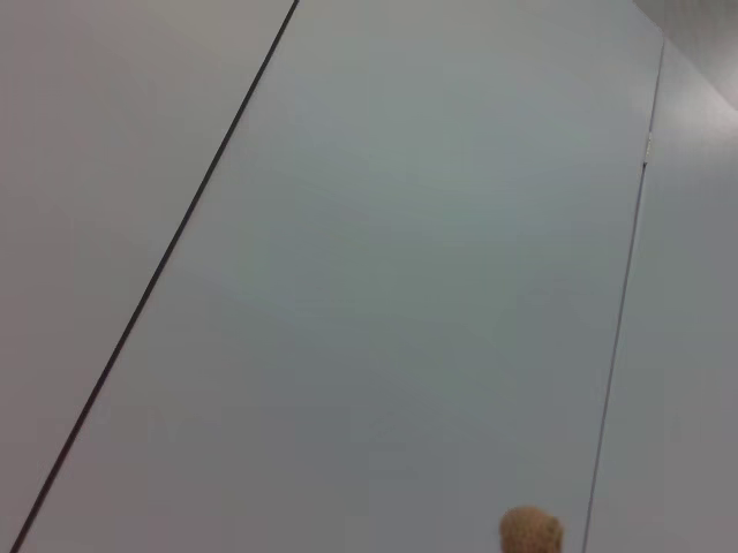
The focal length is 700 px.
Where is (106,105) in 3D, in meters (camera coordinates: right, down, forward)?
(-0.135, -0.093, 0.376)

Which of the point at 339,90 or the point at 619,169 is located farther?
the point at 619,169

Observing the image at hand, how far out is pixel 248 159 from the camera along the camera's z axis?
0.419 metres

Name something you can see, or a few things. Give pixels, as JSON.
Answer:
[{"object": "small tan scrap", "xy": [531, 532]}]

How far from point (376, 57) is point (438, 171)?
0.298 ft

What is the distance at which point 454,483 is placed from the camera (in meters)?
0.459

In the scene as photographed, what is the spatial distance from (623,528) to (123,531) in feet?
1.255

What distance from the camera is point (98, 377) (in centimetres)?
34.6

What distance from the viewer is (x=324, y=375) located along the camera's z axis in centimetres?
41.9

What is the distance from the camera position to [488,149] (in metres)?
0.543

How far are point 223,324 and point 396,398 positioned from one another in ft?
0.409

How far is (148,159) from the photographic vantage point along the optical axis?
1.257 ft

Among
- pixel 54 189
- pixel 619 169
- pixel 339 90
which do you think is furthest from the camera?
pixel 619 169

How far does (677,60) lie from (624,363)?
351mm

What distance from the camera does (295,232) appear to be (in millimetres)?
428

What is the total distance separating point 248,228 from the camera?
410 mm

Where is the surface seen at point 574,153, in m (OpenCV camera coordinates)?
(0.182, -0.108, 0.604)

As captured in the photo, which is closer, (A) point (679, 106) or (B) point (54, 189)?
(B) point (54, 189)
